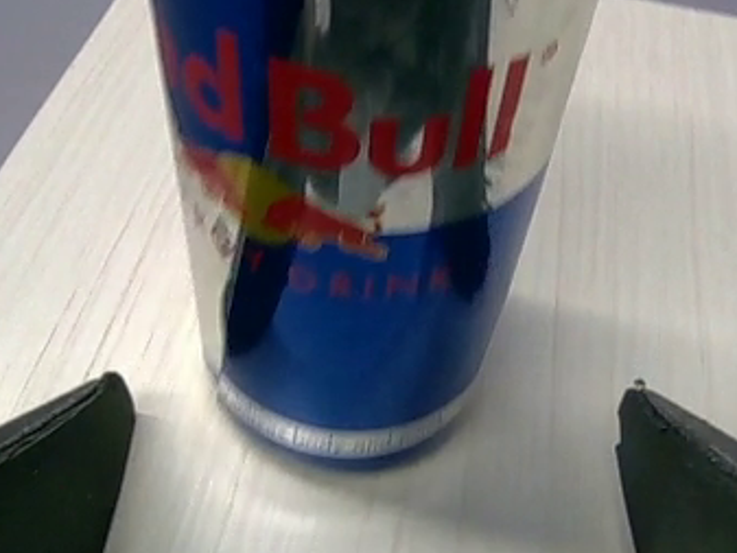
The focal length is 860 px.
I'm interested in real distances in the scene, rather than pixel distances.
Measure pixel (x=95, y=420) to pixel (x=283, y=291), straight line. -> 44 mm.
Measure the straight-line distance from pixel (x=381, y=328) to pixel (x=300, y=348). -> 13 mm.
Give the depth of pixel (x=630, y=527) relative to the camera. -> 146 mm.
Would pixel (x=200, y=33) be farther from the viewpoint than pixel (x=523, y=446)? Write 1 for yes and 0 for no. -> 0
